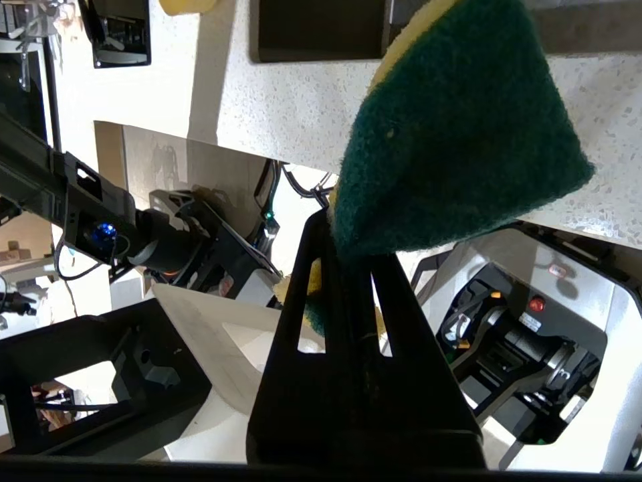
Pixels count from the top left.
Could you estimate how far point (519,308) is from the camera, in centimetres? I'd say 94.2 cm.
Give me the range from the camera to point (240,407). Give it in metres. The depth is 0.252 m.
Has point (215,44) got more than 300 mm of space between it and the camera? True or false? true
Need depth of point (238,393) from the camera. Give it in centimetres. It's roughly 26.6 cm from the lens.
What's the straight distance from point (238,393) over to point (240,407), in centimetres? About 1.5 cm apart.
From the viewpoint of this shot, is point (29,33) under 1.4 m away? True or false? true
